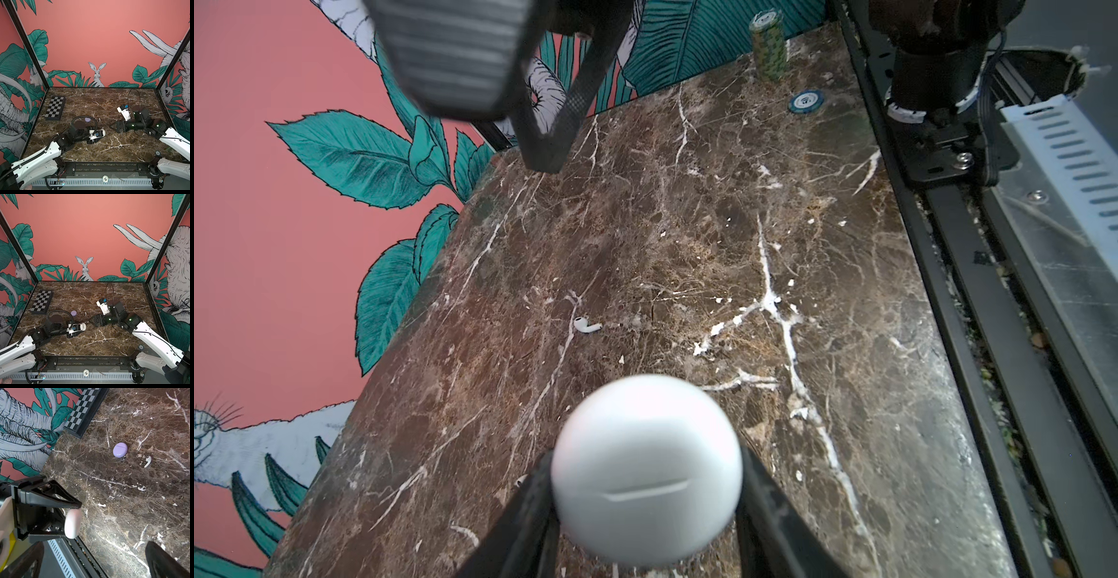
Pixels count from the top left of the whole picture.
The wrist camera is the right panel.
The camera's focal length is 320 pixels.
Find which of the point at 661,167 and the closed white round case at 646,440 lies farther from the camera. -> The point at 661,167, it's more distant.
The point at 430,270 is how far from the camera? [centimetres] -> The point at 430,270 sits about 60.0 centimetres away.
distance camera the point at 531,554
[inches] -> Around 2.9 inches.
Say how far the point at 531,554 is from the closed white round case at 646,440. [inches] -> 1.4 inches
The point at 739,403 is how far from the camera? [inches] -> Somewhere near 10.3 inches.
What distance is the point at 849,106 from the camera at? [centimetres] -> I'd estimate 36.9 centimetres.
